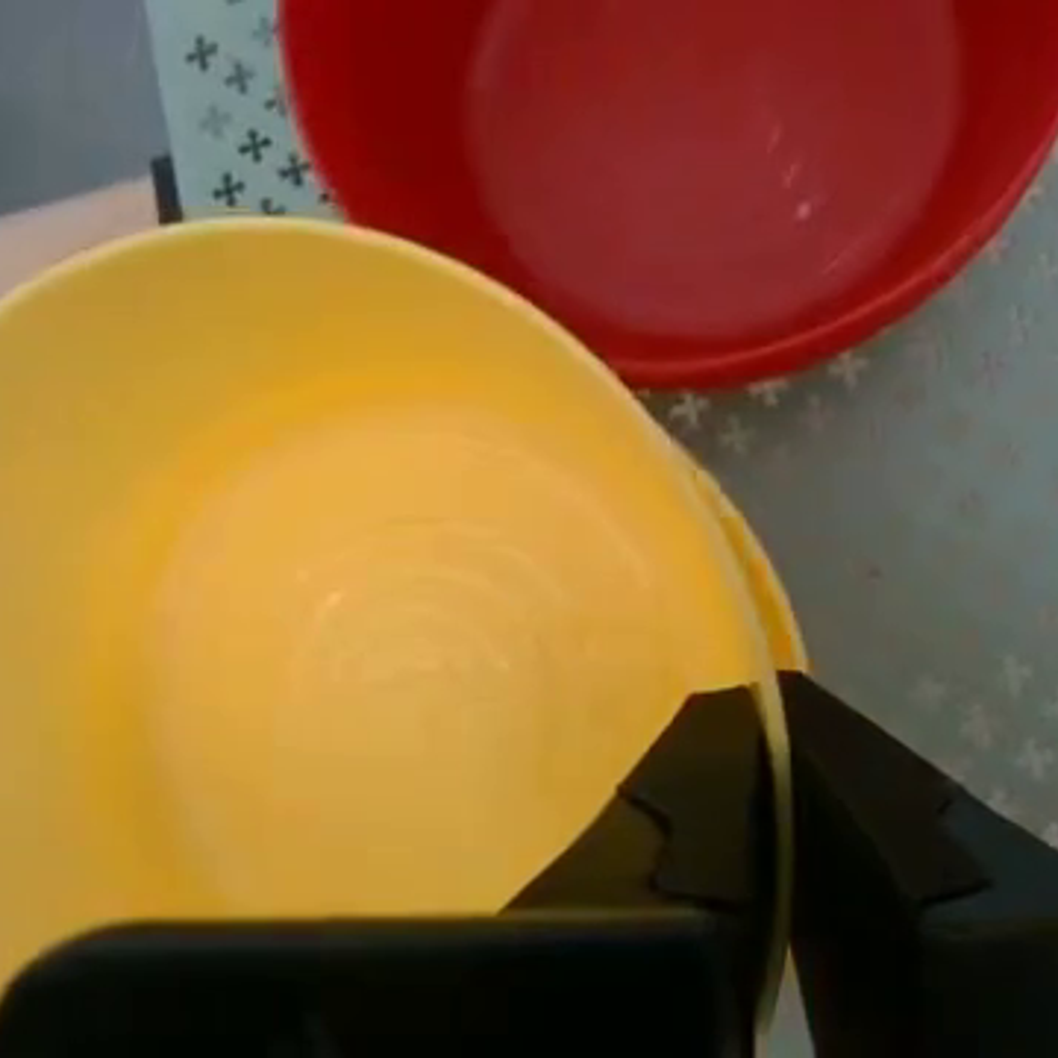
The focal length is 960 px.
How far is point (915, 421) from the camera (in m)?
0.18
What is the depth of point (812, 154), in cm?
17.5
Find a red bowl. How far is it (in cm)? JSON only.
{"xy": [692, 133], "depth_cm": 18.0}
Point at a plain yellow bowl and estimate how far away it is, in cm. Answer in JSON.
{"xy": [268, 648], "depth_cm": 13.8}
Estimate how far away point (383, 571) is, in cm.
13.5
